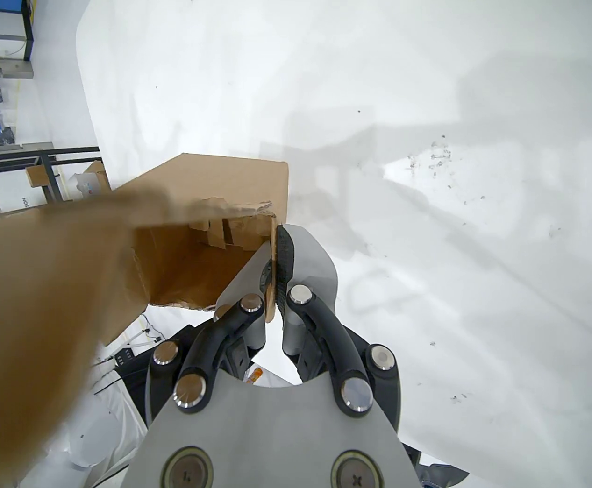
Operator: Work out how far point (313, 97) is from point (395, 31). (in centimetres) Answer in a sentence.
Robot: The vector from point (313, 97) to point (395, 31) has a length of 6.5 centimetres.
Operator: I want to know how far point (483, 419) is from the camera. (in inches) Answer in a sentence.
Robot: Point (483, 419) has a depth from the camera of 6.9 inches.
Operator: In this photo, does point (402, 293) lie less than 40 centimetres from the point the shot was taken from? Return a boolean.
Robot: true
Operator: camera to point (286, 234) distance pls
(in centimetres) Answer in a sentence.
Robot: Seen from the camera, point (286, 234) lies at a depth of 11.5 centimetres.
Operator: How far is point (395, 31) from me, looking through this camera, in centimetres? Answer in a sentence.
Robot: Measured from the camera, point (395, 31) is 12.4 centimetres away.
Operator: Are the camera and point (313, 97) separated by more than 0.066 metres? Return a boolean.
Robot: true
